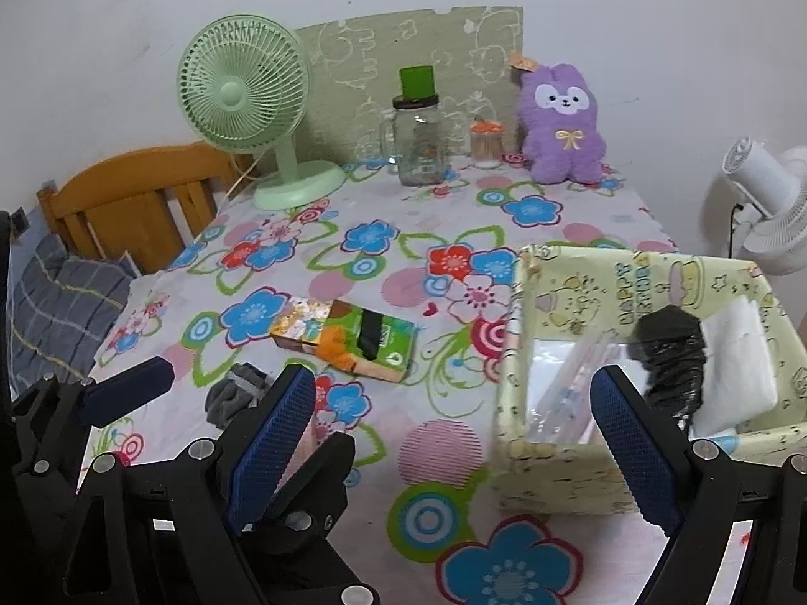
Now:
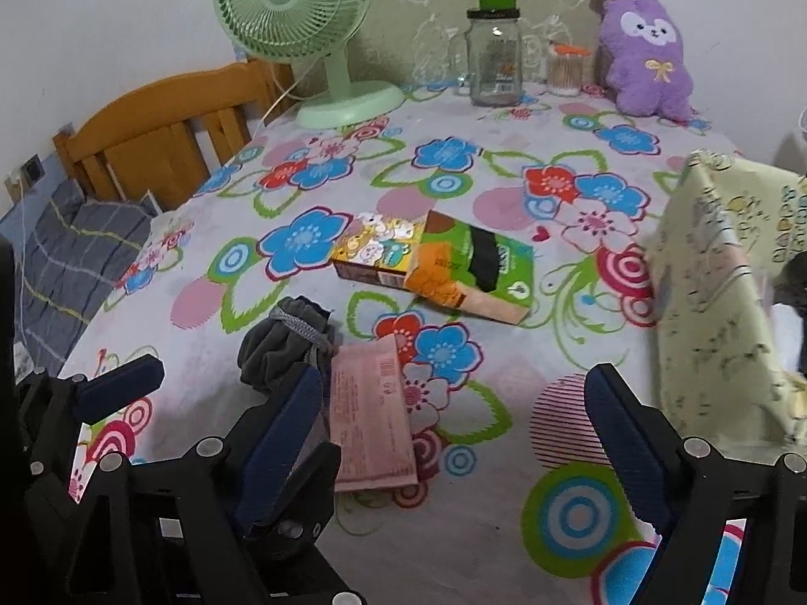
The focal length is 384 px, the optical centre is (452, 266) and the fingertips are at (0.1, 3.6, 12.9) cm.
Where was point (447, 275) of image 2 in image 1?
[343, 348]
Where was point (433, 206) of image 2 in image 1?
[349, 289]
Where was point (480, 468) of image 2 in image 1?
[363, 483]
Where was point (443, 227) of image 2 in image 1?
[342, 313]
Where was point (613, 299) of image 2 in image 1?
[478, 361]
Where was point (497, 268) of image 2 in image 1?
[378, 343]
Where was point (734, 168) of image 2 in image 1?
[562, 256]
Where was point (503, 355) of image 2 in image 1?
[386, 405]
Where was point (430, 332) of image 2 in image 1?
[337, 388]
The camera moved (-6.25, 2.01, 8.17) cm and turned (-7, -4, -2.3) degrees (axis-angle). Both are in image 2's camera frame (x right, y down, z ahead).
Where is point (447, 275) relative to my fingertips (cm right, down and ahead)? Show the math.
Same point in image 1: (343, 348)
Lens distortion: too large to triangulate
Depth by eye ≈ 20.7 cm
Right of the camera = (x − centre x) × depth / focal length = (447 − 452) × 20.7 / 384 = -0.3 cm
Down from the camera = (y − centre y) × depth / focal length = (275 − 266) × 20.7 / 384 = 0.5 cm
Offset = (right, down, depth) − fingertips = (-0.3, 0.5, 20.7) − (0.1, 3.6, 12.9) = (-0.4, -3.1, 7.8) cm
Is that point where the fingertips would close? no
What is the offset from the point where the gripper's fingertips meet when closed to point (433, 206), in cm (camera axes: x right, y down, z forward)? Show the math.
Same point in image 1: (349, 289)
Lens distortion: small
With the camera's turn undone = (349, 289) rotated by (7, 4, 2.3) degrees = (377, 238)
Disparity in x = 377 − 433 = -56 px
Pixels from centre = 377 − 452 = -75 px
Depth = (focal length × move right − pixels from centre × move ahead) / disparity = (384 × (-6.25) − (-75) × 8.17) / (-56) = (-2400 − (-612.75)) / (-56) = -1787.25 / (-56) = 31.9 cm
Right of the camera = (x − centre x) × depth / focal length = (433 − 452) × 31.9 / 384 = -1.6 cm
Down from the camera = (y − centre y) × depth / focal length = (206 − 266) × 31.9 / 384 = -5.0 cm
Offset = (right, down, depth) − fingertips = (-1.6, -5.0, 31.9) − (0.1, 3.6, 12.9) = (-1.7, -8.6, 19.0) cm
Is that point where the fingertips would close? no
